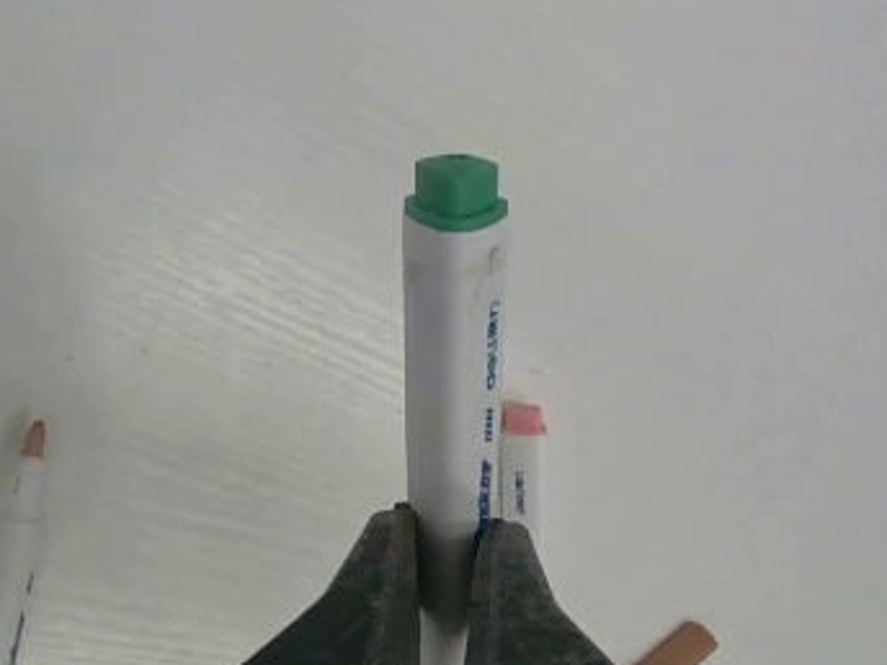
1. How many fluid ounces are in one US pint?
16 fluid ounces
2. How wide should I open the fingers to get around the green end plug at (x=455, y=189)? Reply in plain English.
The green end plug at (x=455, y=189) has a width of 0.011 m.
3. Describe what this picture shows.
A dark gripper holds a white marker with a green end above a pale surface, with a pink-ended marker and other brown-tipped items lying nearby.
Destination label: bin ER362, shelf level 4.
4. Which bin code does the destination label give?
ER362
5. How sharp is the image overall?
Slightly soft and blurry
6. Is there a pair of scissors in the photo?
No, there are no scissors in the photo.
